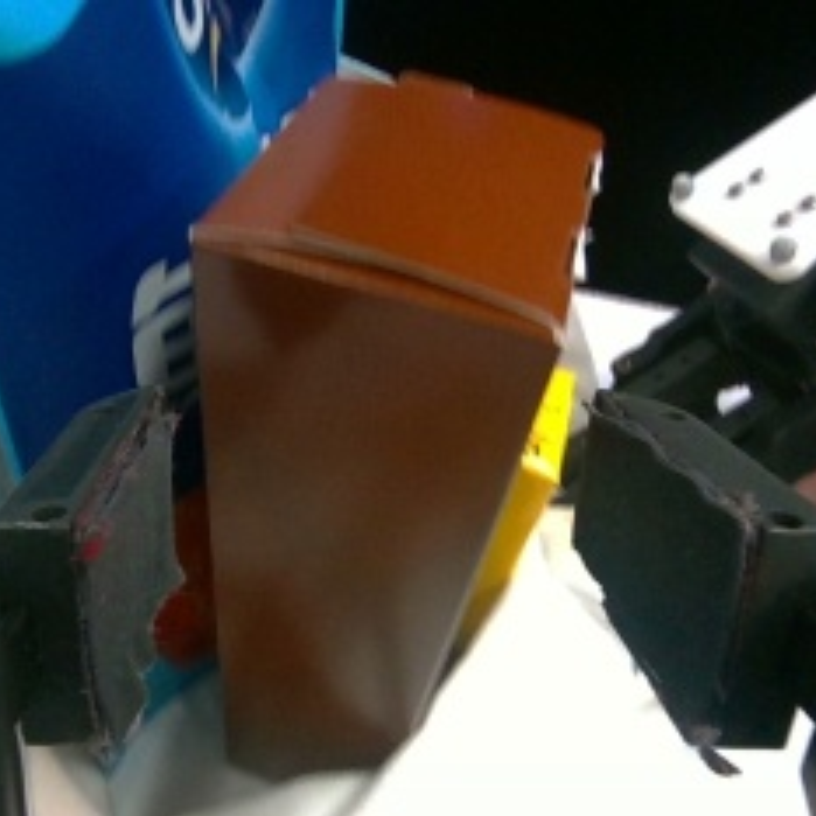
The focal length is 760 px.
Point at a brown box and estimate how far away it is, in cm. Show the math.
Position in the image: (386, 239)
Edge pixels: (204, 398), (516, 460)
Size in pixels = √((516 - 204)² + (460 - 398)²) = 318 px
Actual size ≈ 4.5 cm
Depth = focal length × actual size / size in pixels = 760 × 4.5 / 318 = 10.8 cm
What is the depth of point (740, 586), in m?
0.072
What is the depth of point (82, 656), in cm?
7.3
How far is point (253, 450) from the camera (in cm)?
12.2
